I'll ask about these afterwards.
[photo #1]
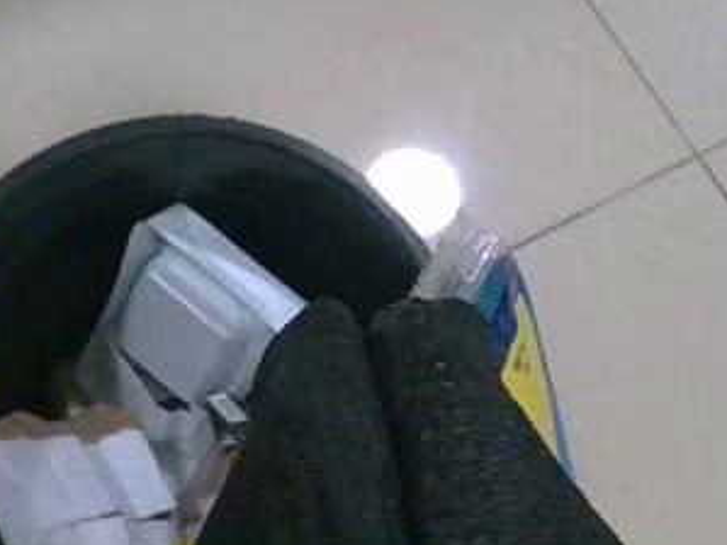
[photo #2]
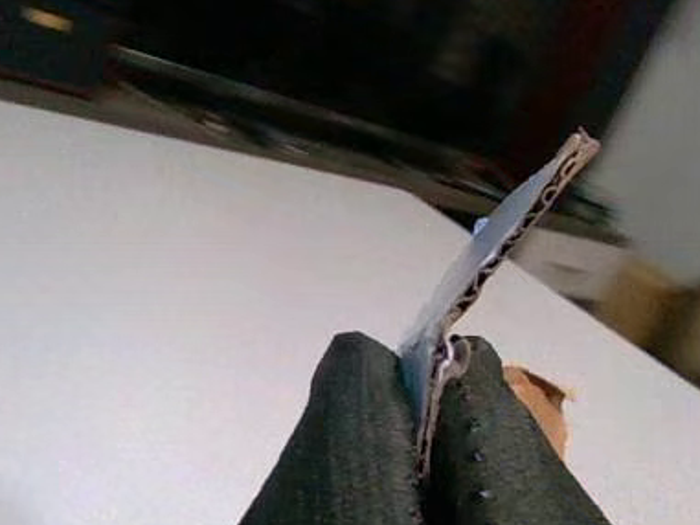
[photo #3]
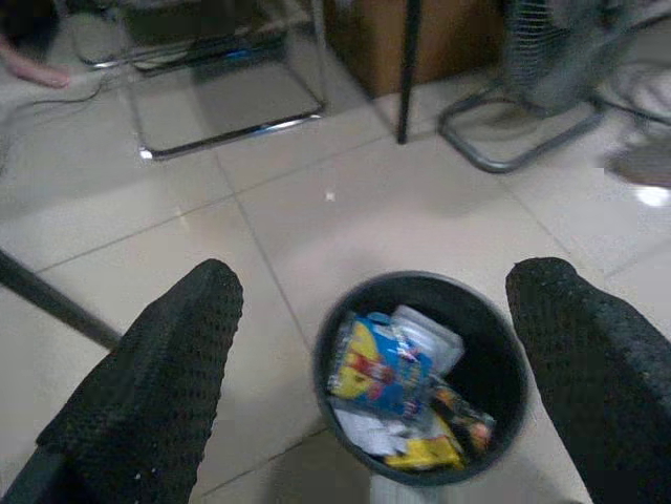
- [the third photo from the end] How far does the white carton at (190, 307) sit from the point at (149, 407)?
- 6.0 cm.
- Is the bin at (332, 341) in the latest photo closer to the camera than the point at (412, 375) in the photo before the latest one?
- No.
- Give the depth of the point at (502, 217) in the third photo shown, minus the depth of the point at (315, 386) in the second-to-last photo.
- 82.4 cm.
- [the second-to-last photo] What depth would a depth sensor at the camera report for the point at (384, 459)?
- 6.4 cm.
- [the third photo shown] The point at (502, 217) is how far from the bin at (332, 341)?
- 54.2 cm.
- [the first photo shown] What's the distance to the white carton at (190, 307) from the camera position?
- 48.5 cm.
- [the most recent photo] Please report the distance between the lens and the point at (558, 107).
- 88.9 cm.
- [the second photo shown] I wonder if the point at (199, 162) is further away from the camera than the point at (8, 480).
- Yes.
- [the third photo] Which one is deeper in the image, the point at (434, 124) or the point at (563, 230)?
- The point at (434, 124).
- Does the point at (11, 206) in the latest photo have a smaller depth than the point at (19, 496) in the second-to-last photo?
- No.
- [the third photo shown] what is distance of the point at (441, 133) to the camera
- 102.6 cm.
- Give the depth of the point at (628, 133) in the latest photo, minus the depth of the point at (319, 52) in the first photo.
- 24.3 cm.
